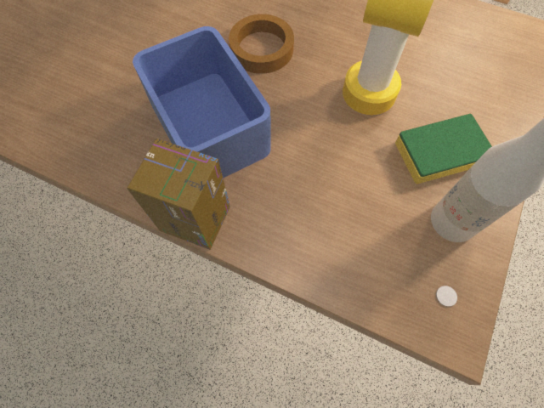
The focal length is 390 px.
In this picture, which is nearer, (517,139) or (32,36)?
(517,139)

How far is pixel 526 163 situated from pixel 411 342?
0.232 metres

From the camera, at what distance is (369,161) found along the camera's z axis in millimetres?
551

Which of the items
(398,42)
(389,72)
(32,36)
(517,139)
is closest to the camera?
(517,139)

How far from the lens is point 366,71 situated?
533 mm

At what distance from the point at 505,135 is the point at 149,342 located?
107.6 cm

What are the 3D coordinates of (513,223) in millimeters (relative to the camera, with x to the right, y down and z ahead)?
(317, 25, 512)

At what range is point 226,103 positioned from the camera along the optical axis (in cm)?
59.0

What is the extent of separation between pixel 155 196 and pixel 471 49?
0.559 meters

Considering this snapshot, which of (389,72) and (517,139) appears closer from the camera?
(517,139)

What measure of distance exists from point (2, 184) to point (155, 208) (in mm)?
1300

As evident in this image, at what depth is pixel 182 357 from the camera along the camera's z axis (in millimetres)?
1168

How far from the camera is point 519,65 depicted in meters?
0.621

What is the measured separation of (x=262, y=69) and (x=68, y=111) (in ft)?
0.985

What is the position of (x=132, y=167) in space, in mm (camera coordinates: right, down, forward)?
(-196, -51, 548)

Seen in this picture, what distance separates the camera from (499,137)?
56.7cm

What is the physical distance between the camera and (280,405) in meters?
1.115

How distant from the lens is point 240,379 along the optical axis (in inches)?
45.00

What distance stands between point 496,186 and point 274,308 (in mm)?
938

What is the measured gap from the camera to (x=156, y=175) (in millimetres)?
400

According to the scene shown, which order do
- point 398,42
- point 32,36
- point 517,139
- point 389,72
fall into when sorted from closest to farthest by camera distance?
1. point 517,139
2. point 398,42
3. point 389,72
4. point 32,36

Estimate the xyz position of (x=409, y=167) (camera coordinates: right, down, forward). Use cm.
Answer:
(18.9, -5.1, 53.8)
